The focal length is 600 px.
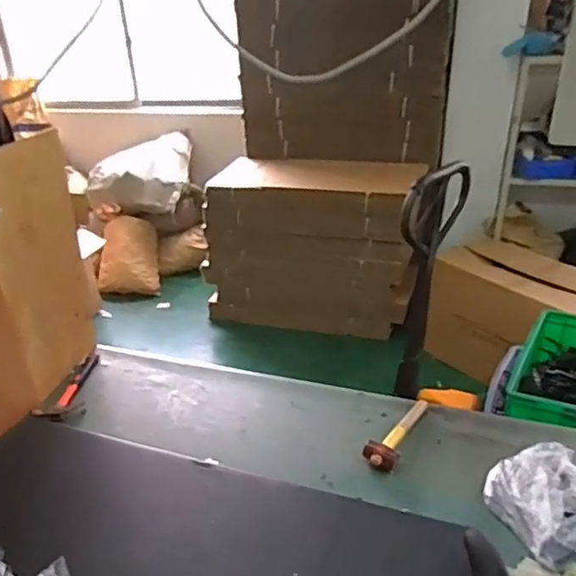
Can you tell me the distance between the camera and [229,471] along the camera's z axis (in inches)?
50.27

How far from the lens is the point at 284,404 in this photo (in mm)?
1594

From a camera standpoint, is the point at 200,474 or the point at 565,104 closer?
the point at 565,104

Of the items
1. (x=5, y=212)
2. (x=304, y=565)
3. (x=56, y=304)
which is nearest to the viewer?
(x=304, y=565)

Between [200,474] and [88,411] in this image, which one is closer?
[200,474]

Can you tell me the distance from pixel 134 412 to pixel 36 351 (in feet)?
1.02

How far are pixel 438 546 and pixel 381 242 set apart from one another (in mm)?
1895

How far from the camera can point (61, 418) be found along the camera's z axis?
1556 millimetres

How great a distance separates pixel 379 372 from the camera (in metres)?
2.40

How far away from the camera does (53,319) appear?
5.386 feet

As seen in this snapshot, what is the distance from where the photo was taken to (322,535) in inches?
45.18

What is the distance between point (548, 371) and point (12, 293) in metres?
1.52

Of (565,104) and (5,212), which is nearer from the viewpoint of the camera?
(565,104)

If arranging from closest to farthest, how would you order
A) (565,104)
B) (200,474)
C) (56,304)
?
(565,104) → (200,474) → (56,304)

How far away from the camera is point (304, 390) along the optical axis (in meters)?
1.62

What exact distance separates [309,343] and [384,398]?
53.28 inches

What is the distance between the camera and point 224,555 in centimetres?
115.4

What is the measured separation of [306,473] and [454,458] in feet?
1.15

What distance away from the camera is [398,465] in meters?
1.37

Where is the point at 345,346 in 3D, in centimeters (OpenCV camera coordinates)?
(25.2, 27.0, 267.6)

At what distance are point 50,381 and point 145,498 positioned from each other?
54.9cm

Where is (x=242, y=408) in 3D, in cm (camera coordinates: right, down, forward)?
(-12.6, 33.1, 159.0)

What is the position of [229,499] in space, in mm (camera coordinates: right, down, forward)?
(-127, 460, 1234)
